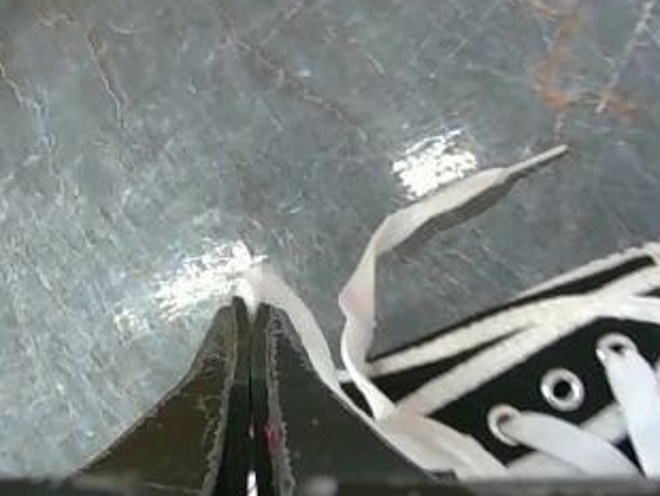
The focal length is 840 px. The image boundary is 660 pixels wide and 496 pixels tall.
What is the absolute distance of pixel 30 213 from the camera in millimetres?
305

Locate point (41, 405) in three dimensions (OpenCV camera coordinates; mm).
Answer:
(-104, 56, 294)

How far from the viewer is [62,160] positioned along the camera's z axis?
0.30 metres

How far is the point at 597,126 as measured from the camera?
250 mm

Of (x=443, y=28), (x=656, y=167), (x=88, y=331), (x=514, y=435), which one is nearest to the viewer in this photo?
(x=514, y=435)

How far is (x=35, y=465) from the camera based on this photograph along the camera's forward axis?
0.956ft

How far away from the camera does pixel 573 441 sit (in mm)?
187

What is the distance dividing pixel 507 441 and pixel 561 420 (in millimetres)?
13

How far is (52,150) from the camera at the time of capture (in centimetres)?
30.5

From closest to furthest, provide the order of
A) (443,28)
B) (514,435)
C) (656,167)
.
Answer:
1. (514,435)
2. (656,167)
3. (443,28)

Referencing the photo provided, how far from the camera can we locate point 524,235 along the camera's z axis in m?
0.25

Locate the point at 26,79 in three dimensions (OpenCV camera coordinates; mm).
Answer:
(-118, -65, 313)

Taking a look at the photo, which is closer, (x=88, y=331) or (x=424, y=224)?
(x=424, y=224)

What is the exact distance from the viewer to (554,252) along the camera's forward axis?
0.25 meters

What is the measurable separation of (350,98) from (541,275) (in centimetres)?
8.3

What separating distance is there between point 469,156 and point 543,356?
3.33 inches

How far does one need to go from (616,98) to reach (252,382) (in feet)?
0.59

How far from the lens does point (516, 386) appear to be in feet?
0.63

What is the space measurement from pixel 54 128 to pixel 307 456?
252 millimetres

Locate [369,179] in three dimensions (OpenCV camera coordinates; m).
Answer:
(0.012, -0.022, 0.269)

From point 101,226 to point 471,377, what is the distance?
0.16m

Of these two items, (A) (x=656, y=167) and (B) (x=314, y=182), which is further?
(B) (x=314, y=182)

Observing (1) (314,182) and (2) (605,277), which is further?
(1) (314,182)
